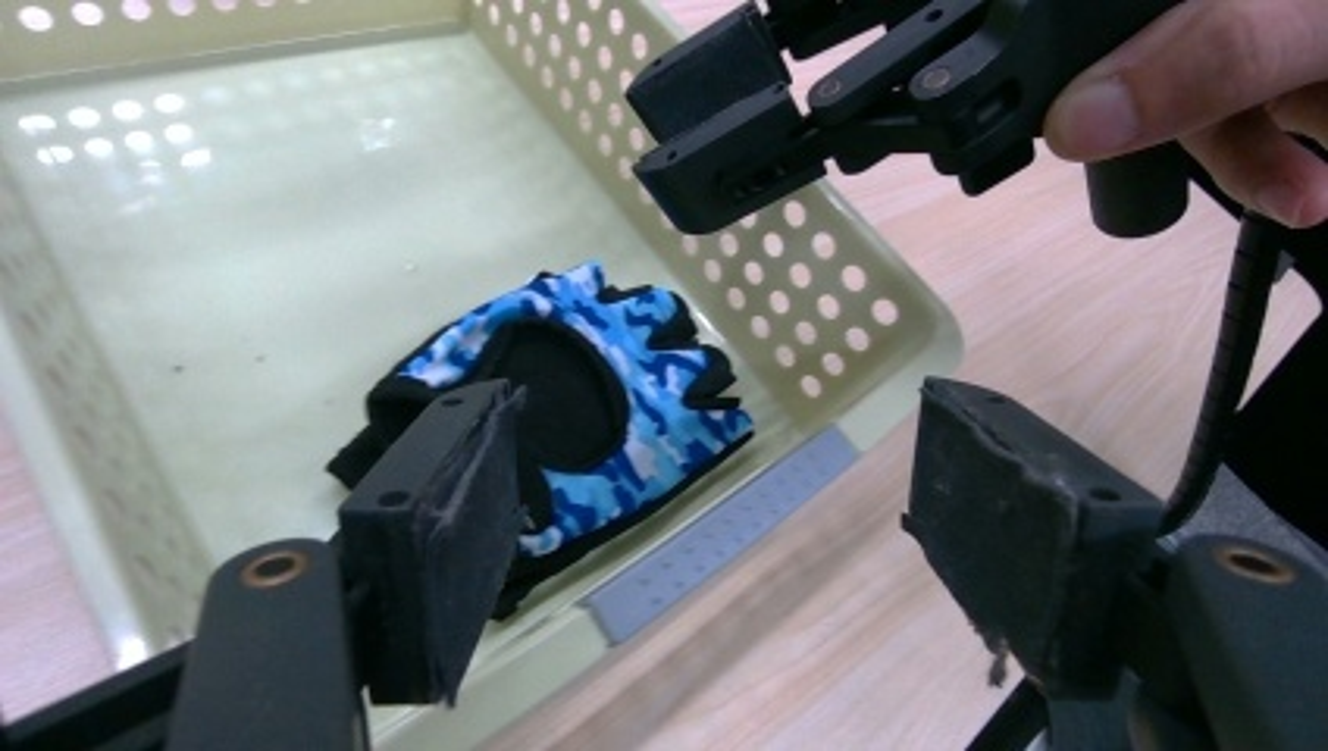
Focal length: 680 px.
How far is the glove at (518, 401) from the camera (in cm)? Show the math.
Physical size ≈ 8.0 cm
Edge pixels: (458, 321), (618, 534)
Apparent size = √((618 − 458)² + (534 − 321)²) = 266 px
Depth = focal length × physical size ÷ apparent size = 680 × 8.0 ÷ 266 = 20.5 cm
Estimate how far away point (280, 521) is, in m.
0.193
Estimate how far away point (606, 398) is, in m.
0.222
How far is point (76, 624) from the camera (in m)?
0.169
